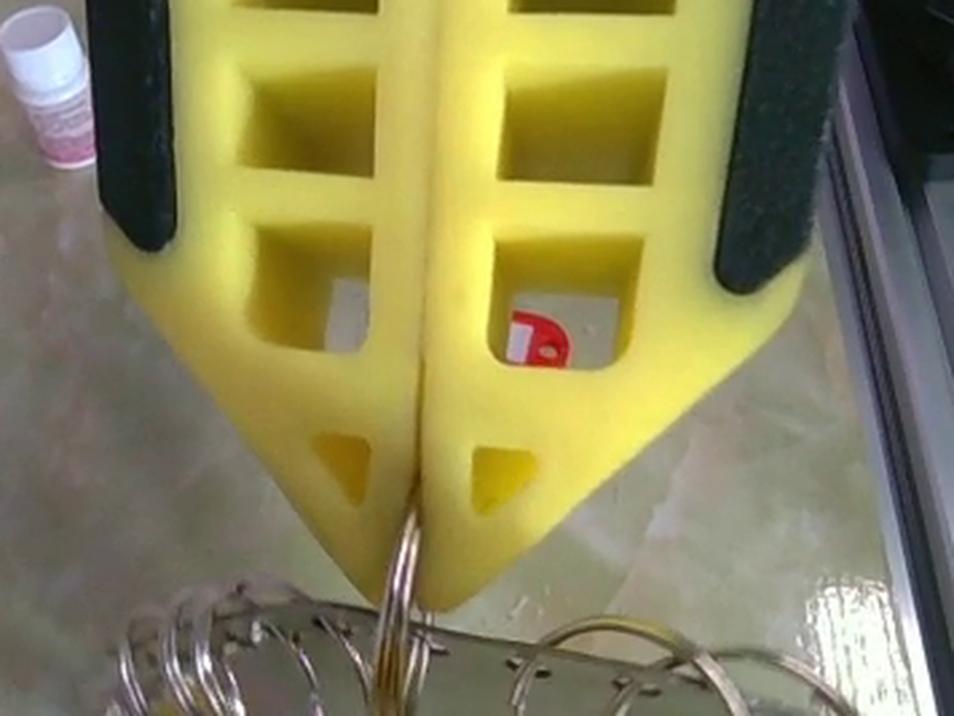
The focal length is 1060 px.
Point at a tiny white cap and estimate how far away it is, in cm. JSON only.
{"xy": [36, 41], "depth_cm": 34.6}
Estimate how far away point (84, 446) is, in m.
0.308
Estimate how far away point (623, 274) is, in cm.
8.1
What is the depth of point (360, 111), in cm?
7.9
